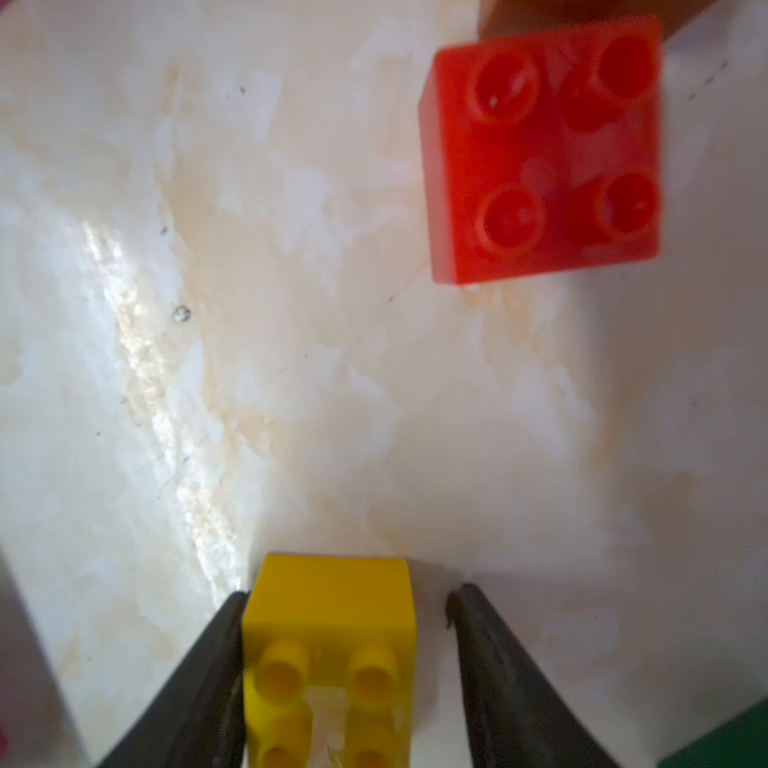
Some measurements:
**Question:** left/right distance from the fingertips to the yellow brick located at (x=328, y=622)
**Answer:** left: 0.2 inches

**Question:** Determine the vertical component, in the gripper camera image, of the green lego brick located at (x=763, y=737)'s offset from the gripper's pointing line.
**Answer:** down: 0.9 inches

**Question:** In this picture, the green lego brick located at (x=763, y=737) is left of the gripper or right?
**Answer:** right

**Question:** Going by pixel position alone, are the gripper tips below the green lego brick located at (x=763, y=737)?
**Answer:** no

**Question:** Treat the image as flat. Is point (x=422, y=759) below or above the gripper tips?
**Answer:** below

